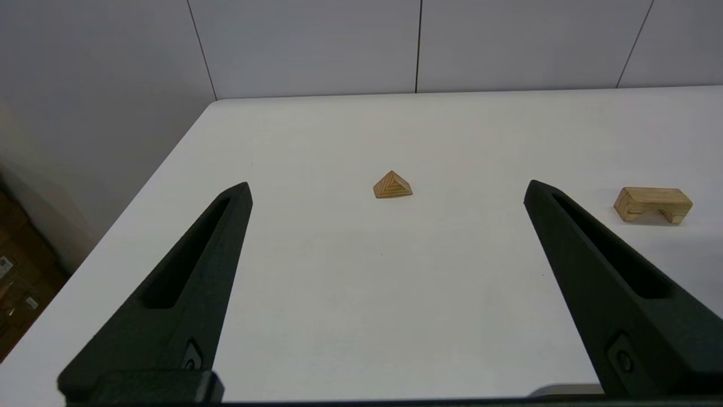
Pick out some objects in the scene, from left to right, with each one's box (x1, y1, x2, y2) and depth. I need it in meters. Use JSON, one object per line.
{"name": "brown cardboard box", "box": [0, 202, 28, 245], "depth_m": 0.928}
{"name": "brown cardboard box", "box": [0, 223, 55, 280], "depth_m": 0.964}
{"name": "brown cardboard box", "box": [0, 262, 43, 288], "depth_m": 0.974}
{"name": "brown cardboard box", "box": [8, 267, 58, 329], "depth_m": 0.992}
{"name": "brown cardboard box", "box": [42, 264, 68, 293], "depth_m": 1.057}
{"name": "wooden pyramid block", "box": [373, 171, 412, 198], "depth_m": 0.460}
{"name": "wooden bridge block", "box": [614, 187, 692, 224], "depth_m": 0.401}

